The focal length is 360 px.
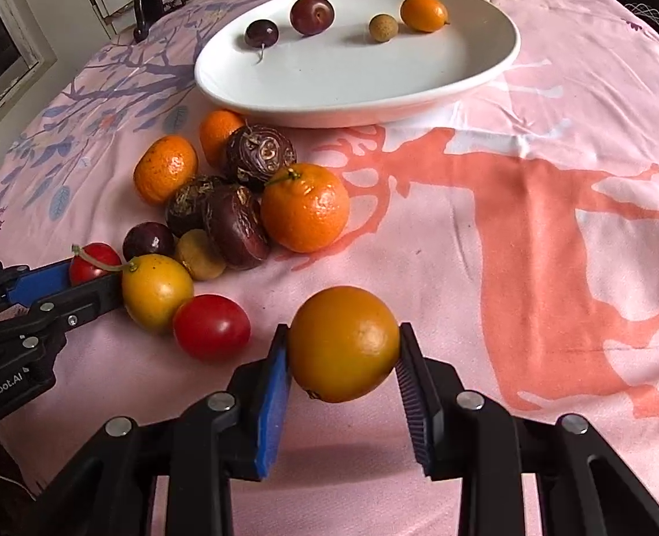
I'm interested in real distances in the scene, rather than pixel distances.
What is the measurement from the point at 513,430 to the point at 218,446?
0.063 meters

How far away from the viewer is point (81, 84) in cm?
40.7

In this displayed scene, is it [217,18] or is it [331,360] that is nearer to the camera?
[331,360]

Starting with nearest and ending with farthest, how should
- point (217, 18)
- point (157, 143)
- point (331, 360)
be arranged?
point (331, 360), point (157, 143), point (217, 18)

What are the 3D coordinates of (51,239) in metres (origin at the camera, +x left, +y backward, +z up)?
(0.226, -0.223, 0.018)

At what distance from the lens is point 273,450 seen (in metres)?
0.079

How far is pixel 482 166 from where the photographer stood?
176 millimetres

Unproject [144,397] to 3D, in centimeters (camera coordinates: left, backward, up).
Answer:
(8.8, -14.6, -6.3)

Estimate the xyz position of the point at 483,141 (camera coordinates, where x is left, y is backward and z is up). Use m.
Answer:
(-0.090, -0.185, 0.073)

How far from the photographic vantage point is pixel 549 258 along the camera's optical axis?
0.465ft

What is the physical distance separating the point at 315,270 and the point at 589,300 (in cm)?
12.9

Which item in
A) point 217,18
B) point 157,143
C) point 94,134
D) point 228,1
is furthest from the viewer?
point 228,1

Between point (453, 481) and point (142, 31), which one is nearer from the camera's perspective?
point (453, 481)

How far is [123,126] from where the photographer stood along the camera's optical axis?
278 mm

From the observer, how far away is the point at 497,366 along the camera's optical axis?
0.417 feet

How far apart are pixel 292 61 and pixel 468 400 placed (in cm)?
27.9

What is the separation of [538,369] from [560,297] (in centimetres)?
3.5

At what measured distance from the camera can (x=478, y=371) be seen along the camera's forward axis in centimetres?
12.8

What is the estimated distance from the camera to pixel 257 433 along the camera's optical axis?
72mm

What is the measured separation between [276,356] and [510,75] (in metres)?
0.250

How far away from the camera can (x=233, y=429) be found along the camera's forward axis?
0.242ft

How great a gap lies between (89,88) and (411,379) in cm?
55.9

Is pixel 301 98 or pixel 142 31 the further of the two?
pixel 142 31
